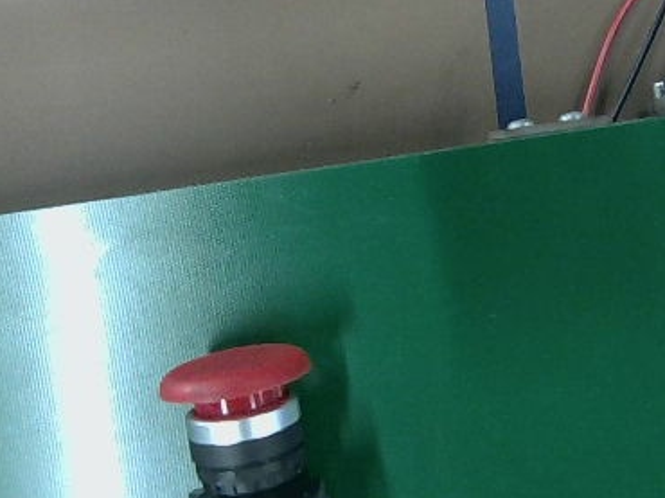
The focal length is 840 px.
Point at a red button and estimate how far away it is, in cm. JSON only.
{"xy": [238, 382], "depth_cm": 21.7}
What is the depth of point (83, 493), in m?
0.239
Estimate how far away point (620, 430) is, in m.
0.232
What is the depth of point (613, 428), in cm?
23.2
